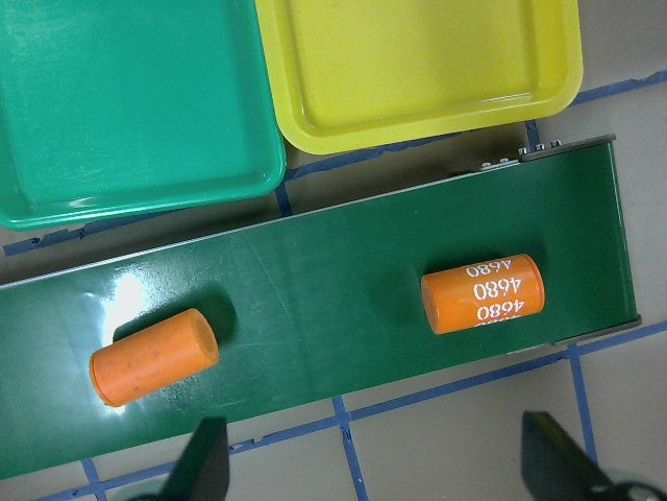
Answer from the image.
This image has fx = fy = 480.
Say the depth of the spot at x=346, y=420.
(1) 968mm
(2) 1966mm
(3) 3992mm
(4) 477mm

4

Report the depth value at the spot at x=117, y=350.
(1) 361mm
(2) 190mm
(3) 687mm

1

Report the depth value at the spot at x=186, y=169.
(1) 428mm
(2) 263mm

1

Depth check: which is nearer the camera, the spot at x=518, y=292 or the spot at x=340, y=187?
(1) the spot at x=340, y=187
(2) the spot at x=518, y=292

2

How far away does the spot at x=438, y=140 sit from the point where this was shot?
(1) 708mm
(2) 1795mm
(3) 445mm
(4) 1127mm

3

